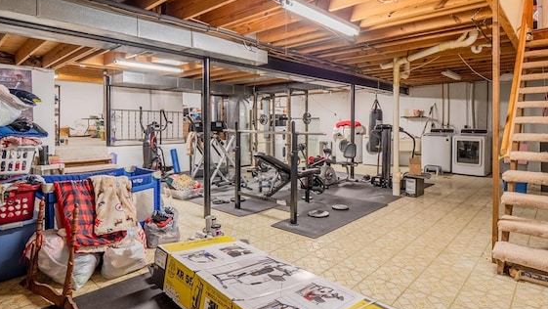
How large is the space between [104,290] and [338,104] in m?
10.2

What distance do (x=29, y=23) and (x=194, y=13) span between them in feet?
4.61

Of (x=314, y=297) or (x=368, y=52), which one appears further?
(x=368, y=52)

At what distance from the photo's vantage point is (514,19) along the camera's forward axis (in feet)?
13.8

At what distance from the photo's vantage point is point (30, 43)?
4.63m

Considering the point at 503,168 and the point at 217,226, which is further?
the point at 503,168

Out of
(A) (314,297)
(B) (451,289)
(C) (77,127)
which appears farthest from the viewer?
(C) (77,127)

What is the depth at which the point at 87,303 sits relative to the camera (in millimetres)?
2414

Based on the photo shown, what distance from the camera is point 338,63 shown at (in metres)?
6.35

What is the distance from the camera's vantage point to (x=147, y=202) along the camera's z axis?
3.65 m

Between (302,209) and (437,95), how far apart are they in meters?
7.08

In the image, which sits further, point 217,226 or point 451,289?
point 217,226

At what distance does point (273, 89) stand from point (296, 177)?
5.26 metres

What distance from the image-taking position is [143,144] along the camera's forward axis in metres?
7.69

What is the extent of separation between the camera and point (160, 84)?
7.57 m

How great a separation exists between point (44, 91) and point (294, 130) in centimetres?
378

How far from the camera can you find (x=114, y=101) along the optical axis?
8.22 m

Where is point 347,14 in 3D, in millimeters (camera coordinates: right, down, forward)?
(860, -1640, 3837)

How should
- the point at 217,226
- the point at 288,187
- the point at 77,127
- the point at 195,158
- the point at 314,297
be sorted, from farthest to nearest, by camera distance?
the point at 77,127
the point at 195,158
the point at 288,187
the point at 217,226
the point at 314,297

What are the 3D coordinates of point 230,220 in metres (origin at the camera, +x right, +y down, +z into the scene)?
(-0.61, 0.91, 4.53)

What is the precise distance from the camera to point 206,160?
4355 mm

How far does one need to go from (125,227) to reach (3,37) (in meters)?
2.90

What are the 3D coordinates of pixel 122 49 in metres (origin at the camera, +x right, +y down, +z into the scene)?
(-1.66, -1.16, 3.68)
